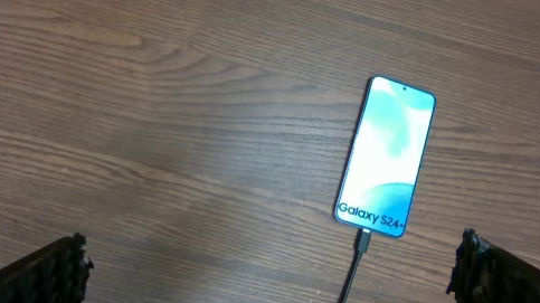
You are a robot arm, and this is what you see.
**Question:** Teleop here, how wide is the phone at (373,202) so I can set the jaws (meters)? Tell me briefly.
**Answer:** The phone at (373,202) is approximately 0.075 m in width.

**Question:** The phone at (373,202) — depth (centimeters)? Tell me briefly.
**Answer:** Seen from the camera, the phone at (373,202) lies at a depth of 36.7 cm.

